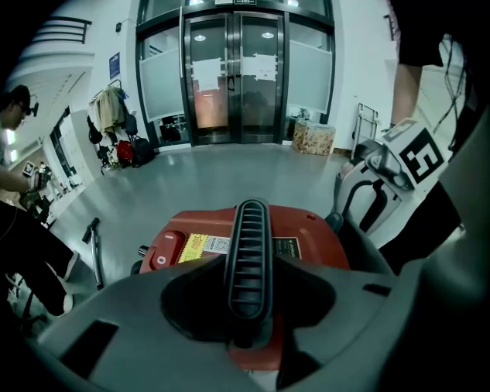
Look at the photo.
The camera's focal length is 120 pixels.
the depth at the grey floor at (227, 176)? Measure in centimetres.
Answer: about 115.9 centimetres
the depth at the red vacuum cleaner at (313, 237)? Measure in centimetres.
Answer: about 12.4 centimetres
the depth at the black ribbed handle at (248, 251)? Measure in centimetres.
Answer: about 9.9 centimetres
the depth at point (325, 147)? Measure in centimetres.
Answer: about 163.7 centimetres
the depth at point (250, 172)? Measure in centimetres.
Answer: about 121.1 centimetres
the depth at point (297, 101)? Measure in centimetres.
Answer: about 160.9 centimetres
